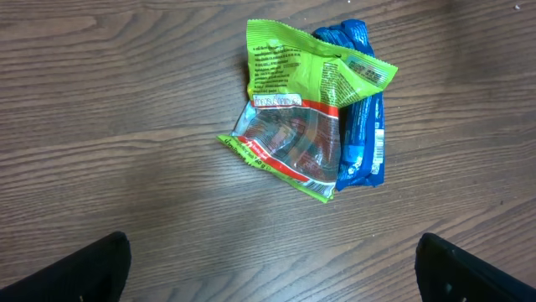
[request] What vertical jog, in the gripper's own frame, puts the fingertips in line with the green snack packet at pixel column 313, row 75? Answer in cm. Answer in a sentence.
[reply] Move 2.6 cm up.
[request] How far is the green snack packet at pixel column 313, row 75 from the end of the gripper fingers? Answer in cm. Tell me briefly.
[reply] Looks like 18.7 cm.
